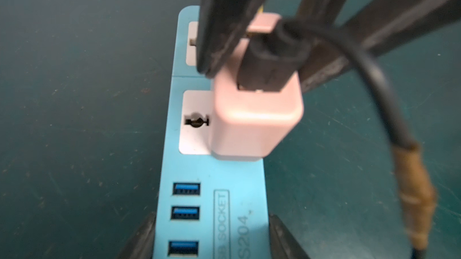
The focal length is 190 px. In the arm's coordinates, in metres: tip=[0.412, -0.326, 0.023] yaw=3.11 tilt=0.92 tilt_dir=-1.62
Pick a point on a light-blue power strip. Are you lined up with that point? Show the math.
Light-blue power strip: pixel (208, 217)
Going straight down, the gripper lands at: (213, 226)
Error right in the image ≈ -0.003 m
Error up in the image ≈ 0.004 m
Image right, in the arm's axes = (cos(yaw), sin(yaw)) = (cos(3.11), sin(3.11)) = (-1.000, 0.032)
Image up, in the arm's axes = (-sin(yaw), cos(yaw)) = (-0.032, -1.000)
Move = error right * image right + error up * image up = -0.003 * (-1.000, 0.032) + 0.004 * (-0.032, -1.000) = (0.003, -0.004) m
Goal = tip + move = (0.412, -0.326) + (0.003, -0.004) = (0.415, -0.330) m
Length of the move = sqrt(0.003^2 + (-0.004)^2) = 0.005 m
Lined up (within 0.02 m)? 0.005 < 0.02, so yes
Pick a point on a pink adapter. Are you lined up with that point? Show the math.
Pink adapter: pixel (256, 117)
Going straight down, the gripper lands at: (213, 226)
Error right in the image ≈ 0.012 m
Error up in the image ≈ 0.031 m
Image right, in the arm's axes = (cos(yaw), sin(yaw)) = (cos(3.11), sin(3.11)) = (-1.000, 0.032)
Image up, in the arm's axes = (-sin(yaw), cos(yaw)) = (-0.032, -1.000)
Move = error right * image right + error up * image up = 0.012 * (-1.000, 0.032) + 0.031 * (-0.032, -1.000) = (-0.013, -0.031) m
Goal = tip + move = (0.412, -0.326) + (-0.013, -0.031) = (0.399, -0.357) m
Length of the move = sqrt((-0.013)^2 + (-0.031)^2) = 0.034 m
Lined up (within 0.02 m)? 0.034 >= 0.02, so no
